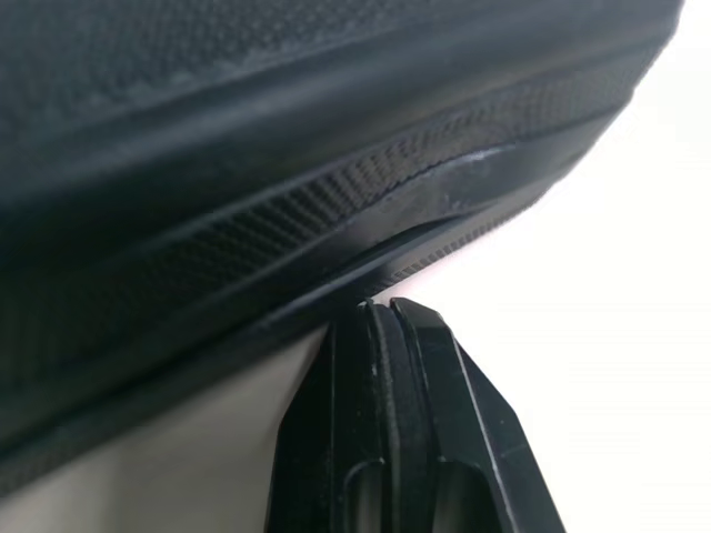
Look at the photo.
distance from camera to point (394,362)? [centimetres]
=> About 6.5cm from the camera.
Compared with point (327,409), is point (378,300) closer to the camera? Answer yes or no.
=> No.
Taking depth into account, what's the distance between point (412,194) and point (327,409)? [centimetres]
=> ~3.2cm
